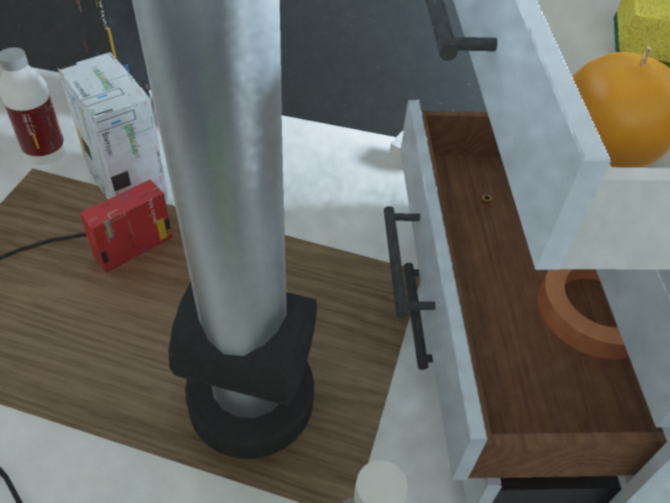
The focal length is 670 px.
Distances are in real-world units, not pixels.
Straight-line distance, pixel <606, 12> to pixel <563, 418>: 32.9 cm.
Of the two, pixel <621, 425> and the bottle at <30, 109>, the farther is the bottle at <30, 109>.
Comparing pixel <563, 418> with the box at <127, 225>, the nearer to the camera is pixel <563, 418>.
